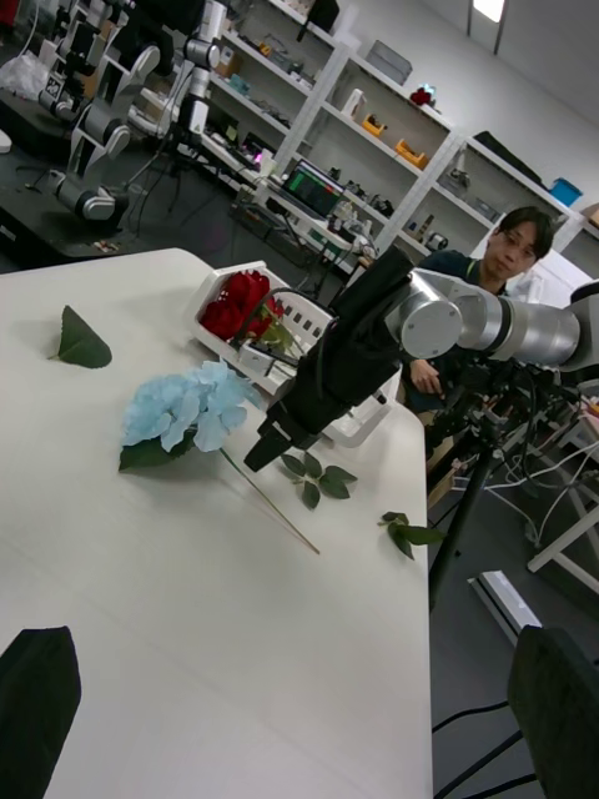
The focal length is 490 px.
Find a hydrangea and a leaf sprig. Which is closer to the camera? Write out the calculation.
Hydrangea: pixel (211, 401), depth: about 53.7 cm
Leaf sprig: pixel (315, 481), depth: about 70.7 cm
Compare the depths: 53.7 < 70.7
Answer: hydrangea
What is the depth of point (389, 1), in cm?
499.3
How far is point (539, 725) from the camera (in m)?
0.098
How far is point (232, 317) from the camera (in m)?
0.813
